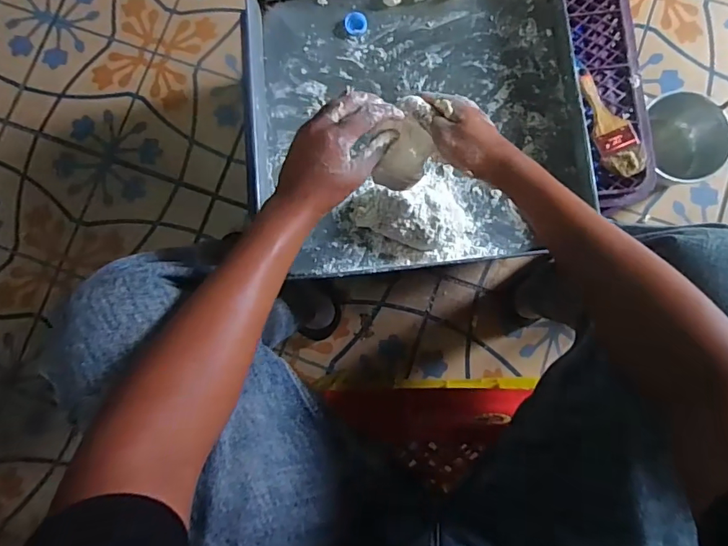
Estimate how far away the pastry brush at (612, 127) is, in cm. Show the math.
Edge pixels: (586, 70), (626, 177)
Actual span across the line of sight ~ 16.7 cm
Apparent span = sqrt((626 - 586)**2 + (177 - 70)**2) = 114 px
Focal length ~ 470 px
Depth = focal length * actual span / apparent span = 470 * 16.7 / 114 = 68.9 cm
